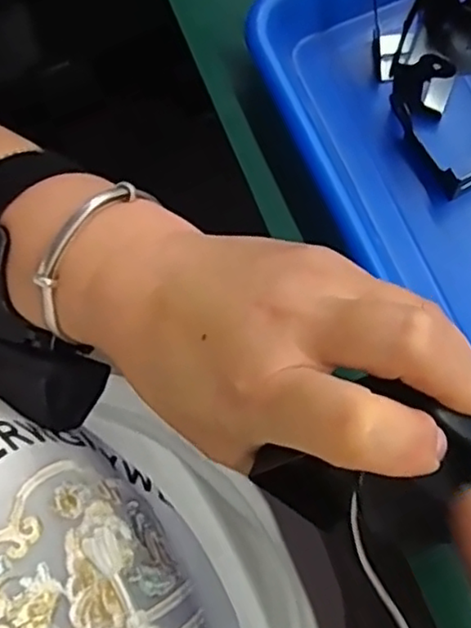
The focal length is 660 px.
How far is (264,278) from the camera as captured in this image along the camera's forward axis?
0.20 meters

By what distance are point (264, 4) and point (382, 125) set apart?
7.9cm

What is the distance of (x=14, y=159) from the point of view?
0.26 m

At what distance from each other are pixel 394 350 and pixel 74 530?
0.431 feet

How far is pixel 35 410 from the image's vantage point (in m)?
0.27

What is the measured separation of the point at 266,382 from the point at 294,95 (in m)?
0.17

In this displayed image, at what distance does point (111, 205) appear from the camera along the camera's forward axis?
24.0 cm

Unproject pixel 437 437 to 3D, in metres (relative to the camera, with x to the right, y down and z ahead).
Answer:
(0.058, 0.035, 0.180)

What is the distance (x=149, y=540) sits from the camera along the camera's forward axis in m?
0.26

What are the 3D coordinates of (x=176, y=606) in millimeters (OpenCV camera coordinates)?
(-20, 109, 253)

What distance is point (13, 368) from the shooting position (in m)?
0.27

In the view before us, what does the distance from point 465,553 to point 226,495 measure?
20.3 centimetres

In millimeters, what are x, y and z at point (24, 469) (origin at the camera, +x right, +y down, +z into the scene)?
(-67, 52, 234)

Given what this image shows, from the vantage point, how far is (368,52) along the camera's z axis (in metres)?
0.32

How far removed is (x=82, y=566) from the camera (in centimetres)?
23.1

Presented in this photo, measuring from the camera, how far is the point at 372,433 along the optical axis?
0.16 m
